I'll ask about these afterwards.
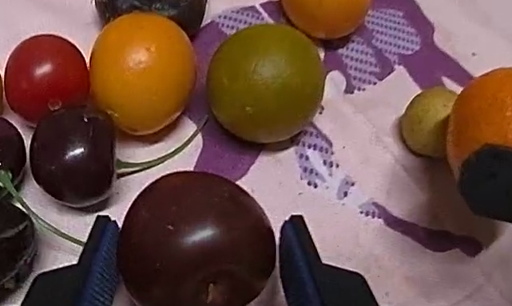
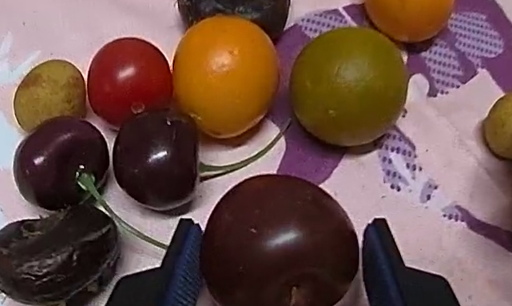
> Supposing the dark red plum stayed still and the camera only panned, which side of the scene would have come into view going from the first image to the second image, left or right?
Left
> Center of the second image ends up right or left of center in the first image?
Left
